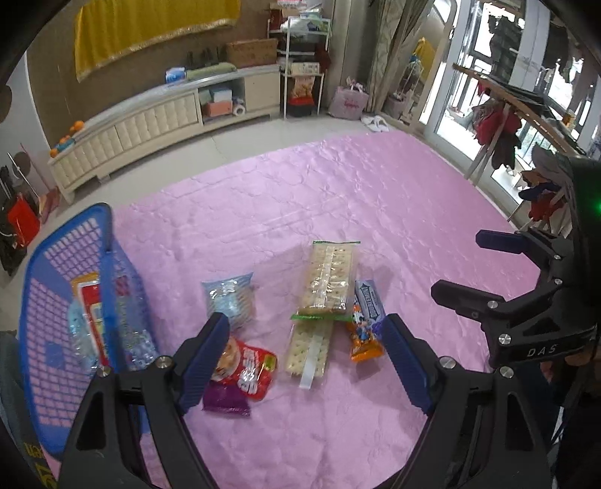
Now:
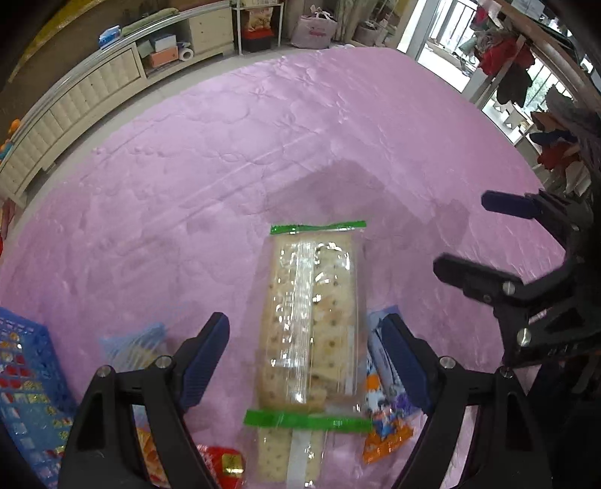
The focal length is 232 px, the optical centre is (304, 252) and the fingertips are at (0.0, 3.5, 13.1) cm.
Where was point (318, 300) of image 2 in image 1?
[333, 269]
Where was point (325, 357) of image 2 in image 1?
[334, 290]
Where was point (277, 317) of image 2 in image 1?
[314, 274]
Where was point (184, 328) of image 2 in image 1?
[261, 281]
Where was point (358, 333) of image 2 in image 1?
[350, 284]
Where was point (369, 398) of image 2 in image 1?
[355, 315]
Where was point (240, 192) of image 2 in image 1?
[298, 222]
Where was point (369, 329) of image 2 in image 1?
[356, 286]
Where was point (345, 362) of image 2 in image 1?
[346, 293]
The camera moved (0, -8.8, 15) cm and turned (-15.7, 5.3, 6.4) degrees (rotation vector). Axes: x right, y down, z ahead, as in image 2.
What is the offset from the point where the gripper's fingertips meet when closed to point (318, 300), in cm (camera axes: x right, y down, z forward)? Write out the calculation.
Same point in image 1: (333, 269)
Lens distortion: small
With the camera's turn undone = (333, 269) rotated by (15.7, -5.3, -6.4) degrees = (310, 203)
Disparity in y = 203 − 300 = -97 px
Pixels from centre = 203 − 252 = -49 px
Depth = (focal length × move down − pixels from centre × move ahead) ÷ disparity = (232 × (-8.8) − (-49) × 15) ÷ (-97) = (-2041.6 − (-735)) ÷ (-97) = -1306.6 ÷ (-97) = 13.5 cm
Right of the camera = (x − centre x) × depth ÷ focal length = (318 − 304) × 13.5 ÷ 232 = 0.8 cm
Down from the camera = (y − centre y) × depth ÷ focal length = (300 − 252) × 13.5 ÷ 232 = 2.8 cm
Offset = (right, down, depth) − fingertips = (0.8, 2.8, 13.5) − (0.0, 3.5, 13.1) = (0.8, -0.7, 0.4) cm
Between the fingers? yes
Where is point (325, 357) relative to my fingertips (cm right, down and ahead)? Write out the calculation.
Same point in image 1: (334, 290)
Lens distortion: small
With the camera's turn undone = (334, 290) rotated by (15.7, -5.3, -6.4) degrees = (313, 224)
Disparity in y = 224 − 357 = -133 px
Pixels from centre = 224 − 252 = -28 px
Depth = (focal length × move down − pixels from centre × move ahead) ÷ disparity = (232 × (-8.8) − (-28) × 15) ÷ (-133) = (-2041.6 − (-420)) ÷ (-133) = -1621.6 ÷ (-133) = 12.2 cm
Right of the camera ≈ 1.2 cm
Down from the camera ≈ 6.0 cm
Offset = (right, down, depth) − fingertips = (1.2, 6.0, 12.2) − (0.0, 3.5, 13.1) = (1.2, 2.5, -0.9) cm
Between the fingers? no
